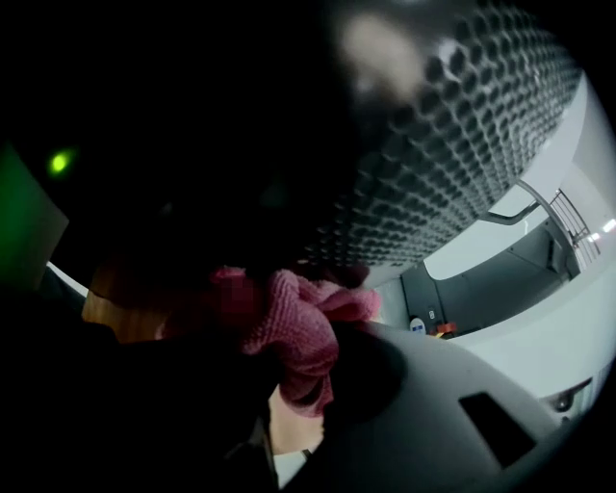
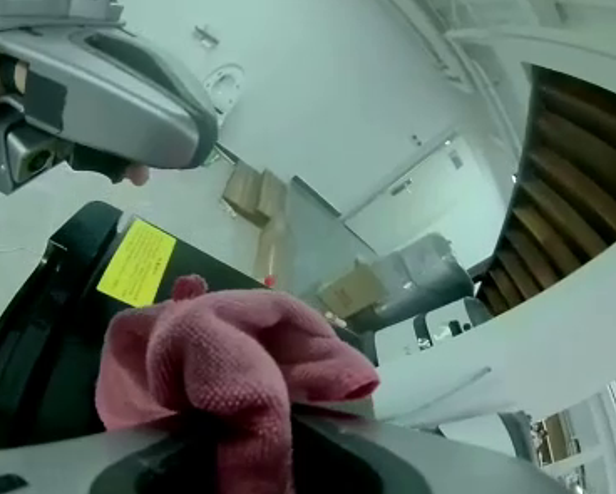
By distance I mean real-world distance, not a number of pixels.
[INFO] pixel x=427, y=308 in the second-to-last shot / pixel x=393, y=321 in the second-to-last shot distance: 23cm
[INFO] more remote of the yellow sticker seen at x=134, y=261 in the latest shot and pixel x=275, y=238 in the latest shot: Pixel x=275, y=238 in the latest shot
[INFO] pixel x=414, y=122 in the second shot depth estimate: 300cm
